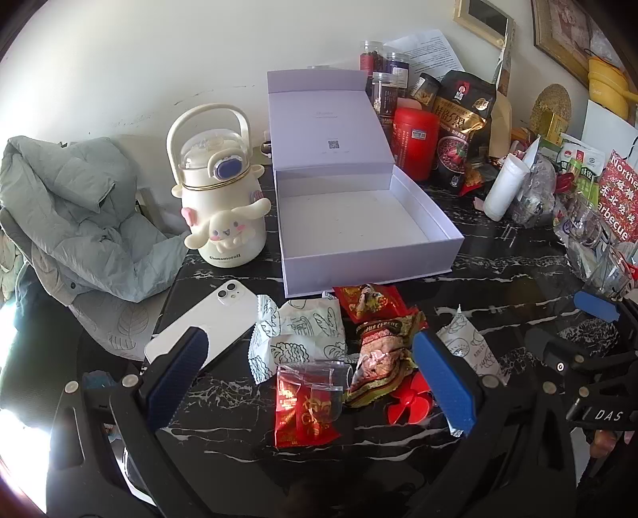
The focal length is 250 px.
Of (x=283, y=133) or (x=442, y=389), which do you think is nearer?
(x=442, y=389)

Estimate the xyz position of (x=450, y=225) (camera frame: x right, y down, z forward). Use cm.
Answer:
(18.4, -4.0, 28.7)

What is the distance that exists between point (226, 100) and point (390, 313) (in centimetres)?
67.7

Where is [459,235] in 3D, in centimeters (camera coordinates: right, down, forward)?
(18.6, -2.5, 26.7)

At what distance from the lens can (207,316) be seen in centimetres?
24.7

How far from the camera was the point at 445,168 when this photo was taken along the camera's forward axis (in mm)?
457

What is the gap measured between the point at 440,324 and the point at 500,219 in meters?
0.332

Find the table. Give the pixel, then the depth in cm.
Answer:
[498, 271], 29.5 cm

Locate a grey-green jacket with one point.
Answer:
(75,215)

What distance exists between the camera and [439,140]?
1.501ft

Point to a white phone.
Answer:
(203, 326)

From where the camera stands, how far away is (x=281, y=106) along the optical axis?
439mm

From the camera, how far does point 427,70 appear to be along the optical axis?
0.456 meters

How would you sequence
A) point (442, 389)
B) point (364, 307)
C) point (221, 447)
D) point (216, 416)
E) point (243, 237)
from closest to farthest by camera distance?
point (442, 389)
point (221, 447)
point (216, 416)
point (364, 307)
point (243, 237)

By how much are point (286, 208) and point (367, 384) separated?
0.309 m

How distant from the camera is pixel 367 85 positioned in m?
0.466

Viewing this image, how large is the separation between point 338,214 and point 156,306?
54.9 centimetres

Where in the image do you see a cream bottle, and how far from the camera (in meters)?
(223,191), 0.233 meters

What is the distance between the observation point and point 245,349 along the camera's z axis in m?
0.229

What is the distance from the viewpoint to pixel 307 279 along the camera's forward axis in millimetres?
262

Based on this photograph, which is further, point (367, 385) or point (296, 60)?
point (296, 60)

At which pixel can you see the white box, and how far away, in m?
[359,222], 0.374 m
